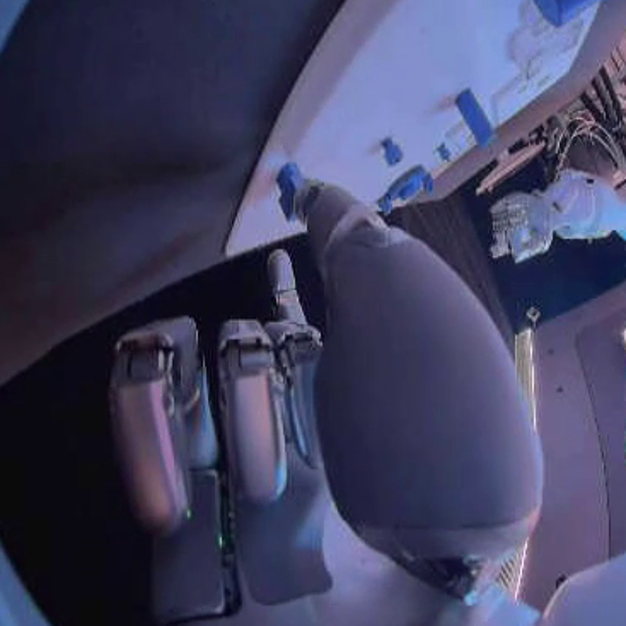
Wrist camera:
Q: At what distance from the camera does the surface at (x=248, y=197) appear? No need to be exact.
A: That's 6 inches.
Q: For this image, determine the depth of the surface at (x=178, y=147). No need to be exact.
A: Depth: 4 inches.
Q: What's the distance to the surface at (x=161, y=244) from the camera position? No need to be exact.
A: It's 6 inches away.
